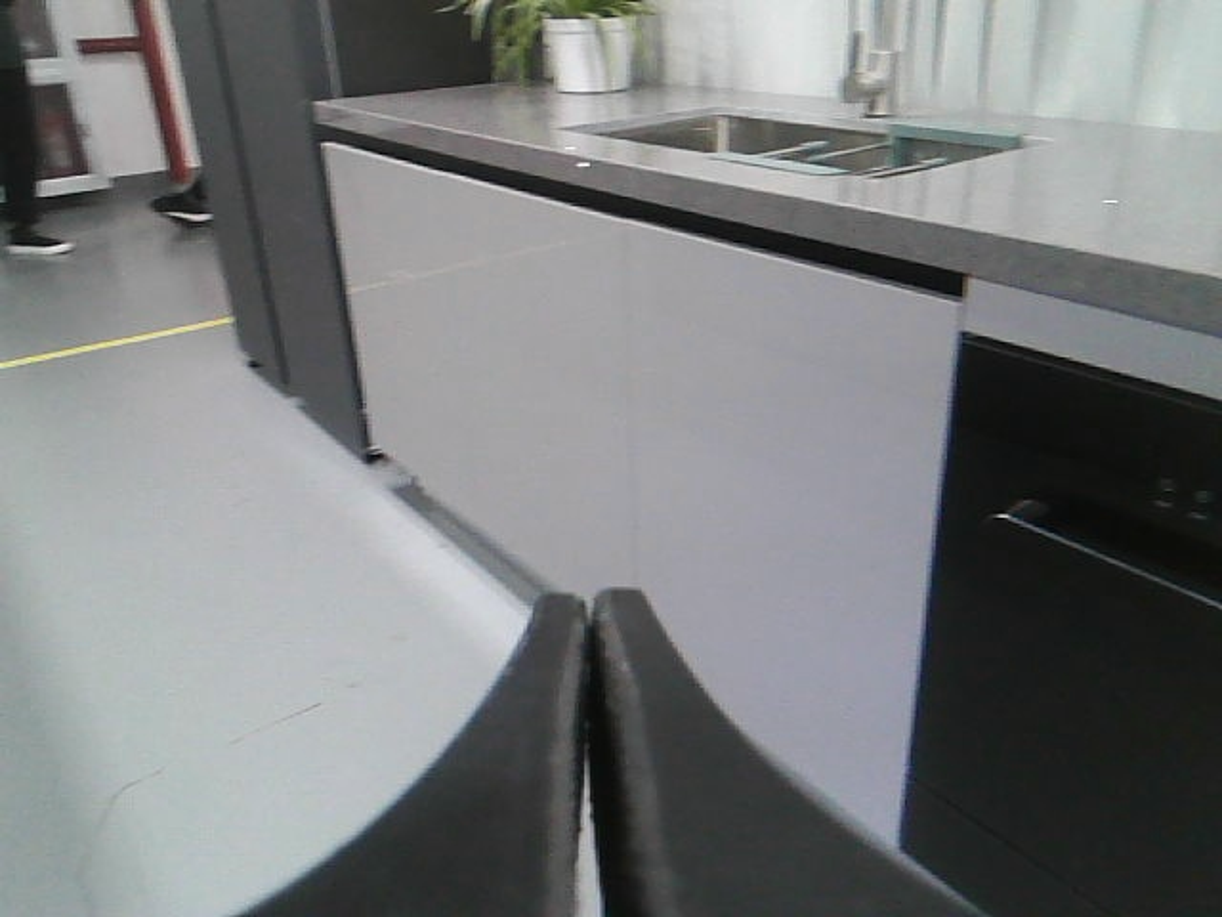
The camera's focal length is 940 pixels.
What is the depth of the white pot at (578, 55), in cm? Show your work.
Physical size: about 15.9 cm
Endpoints: (548, 55), (632, 55)
Apparent size = 632 - 548 = 84 px
Depth = focal length * physical size / apparent size = 940 * 15.9 / 84 = 177.9 cm
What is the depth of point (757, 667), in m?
1.194
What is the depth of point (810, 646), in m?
1.096
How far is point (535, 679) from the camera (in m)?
0.094
